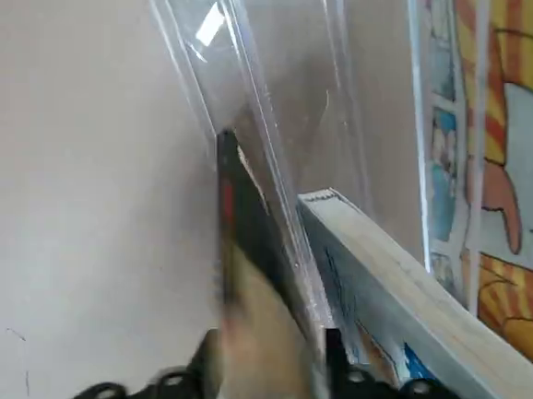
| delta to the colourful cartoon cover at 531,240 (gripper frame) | Right: 7 centimetres, up: 6 centimetres, back: 6 centimetres. |
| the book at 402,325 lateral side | Right. |
